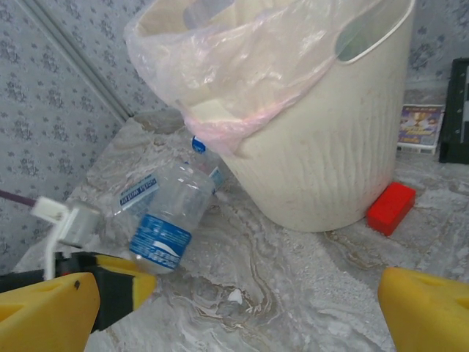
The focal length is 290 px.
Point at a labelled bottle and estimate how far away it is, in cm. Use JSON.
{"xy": [155, 242], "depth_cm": 31.9}
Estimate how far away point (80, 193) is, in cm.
69.2
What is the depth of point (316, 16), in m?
0.171
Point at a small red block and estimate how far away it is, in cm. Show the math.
Pixel: (396, 201)
Edge pixels: (374, 229), (406, 187)
Size in pixels = √((406 − 374)² + (229 − 187)²) = 53 px
True size ≈ 6.6 cm
Depth = focal length × true size / size in pixels = 290 × 6.6 / 53 = 36.1 cm
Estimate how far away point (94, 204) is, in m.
0.641
